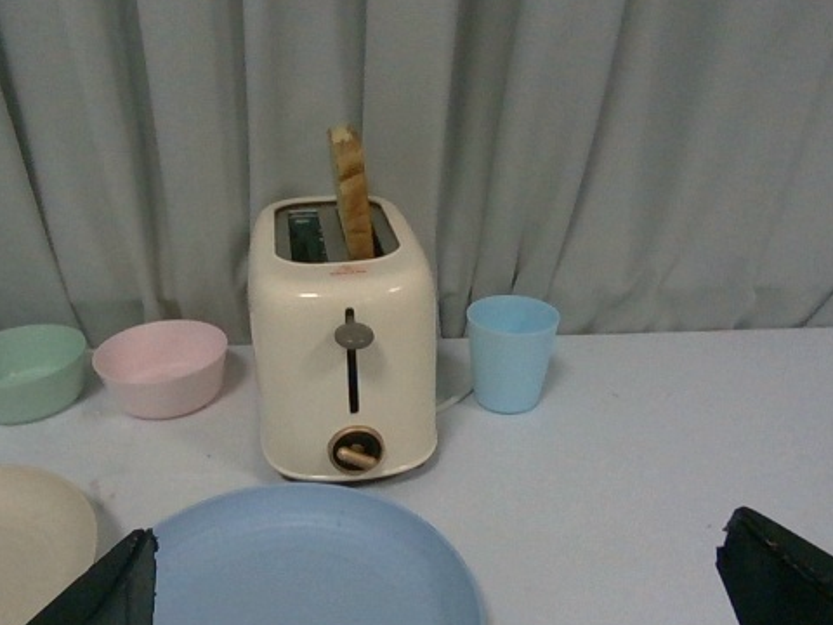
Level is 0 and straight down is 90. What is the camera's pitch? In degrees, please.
25
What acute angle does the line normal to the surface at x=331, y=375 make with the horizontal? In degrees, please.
1
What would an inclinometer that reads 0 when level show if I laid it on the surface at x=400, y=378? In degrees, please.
88
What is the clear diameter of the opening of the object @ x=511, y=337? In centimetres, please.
7.5
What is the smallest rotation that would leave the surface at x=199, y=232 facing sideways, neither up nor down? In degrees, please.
4
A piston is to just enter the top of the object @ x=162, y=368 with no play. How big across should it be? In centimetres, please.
10.3
